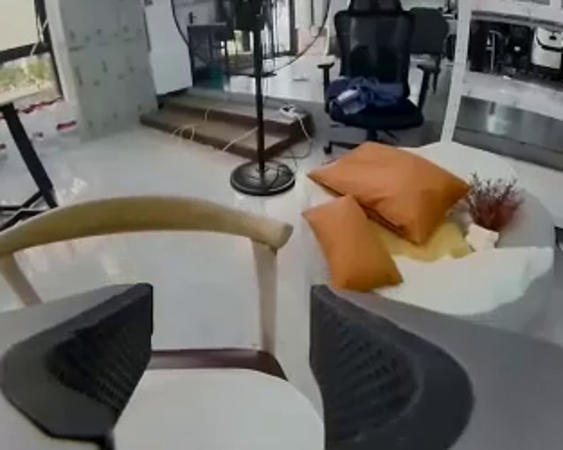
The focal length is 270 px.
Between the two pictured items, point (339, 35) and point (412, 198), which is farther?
point (339, 35)

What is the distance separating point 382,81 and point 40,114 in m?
3.12

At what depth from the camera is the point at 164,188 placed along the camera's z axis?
5.545ft

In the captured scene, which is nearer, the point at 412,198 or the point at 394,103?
the point at 412,198

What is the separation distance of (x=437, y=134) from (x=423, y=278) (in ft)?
4.47

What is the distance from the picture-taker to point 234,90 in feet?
9.44

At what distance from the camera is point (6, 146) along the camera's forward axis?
177.2 cm

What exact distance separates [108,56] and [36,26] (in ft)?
3.70

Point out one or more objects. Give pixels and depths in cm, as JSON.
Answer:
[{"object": "cushion", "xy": [351, 245], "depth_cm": 84.4}]

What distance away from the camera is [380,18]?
1452mm

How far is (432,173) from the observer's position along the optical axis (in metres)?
1.02

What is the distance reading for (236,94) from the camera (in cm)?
275.5

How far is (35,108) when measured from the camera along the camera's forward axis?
1850mm

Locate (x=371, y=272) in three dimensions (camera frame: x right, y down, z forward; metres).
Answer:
(0.250, 0.137, 0.784)

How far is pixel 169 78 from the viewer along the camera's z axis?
2827 millimetres

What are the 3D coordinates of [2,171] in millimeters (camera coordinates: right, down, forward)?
(-2695, -333, 1807)

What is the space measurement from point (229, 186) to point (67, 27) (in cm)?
229.2

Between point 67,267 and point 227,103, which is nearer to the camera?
point 67,267
